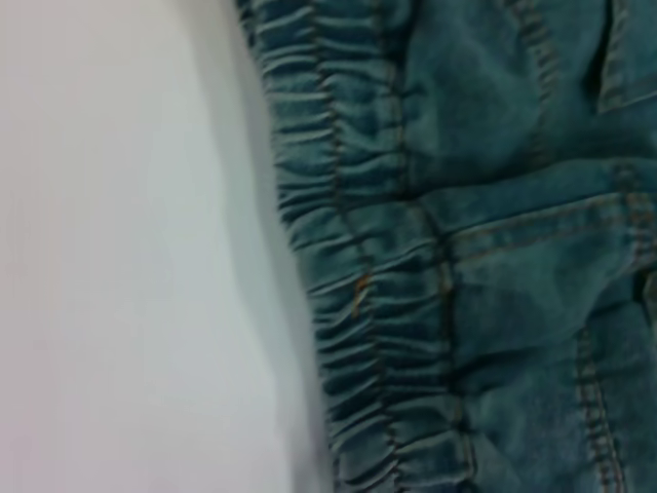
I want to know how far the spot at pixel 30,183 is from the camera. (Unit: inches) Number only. 6.6
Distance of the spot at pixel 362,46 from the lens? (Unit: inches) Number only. 7.5
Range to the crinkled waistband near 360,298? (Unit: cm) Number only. 18.7
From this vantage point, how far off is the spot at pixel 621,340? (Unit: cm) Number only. 22.0
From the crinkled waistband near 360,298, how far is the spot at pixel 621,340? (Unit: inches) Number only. 3.9
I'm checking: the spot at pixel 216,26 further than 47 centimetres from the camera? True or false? False
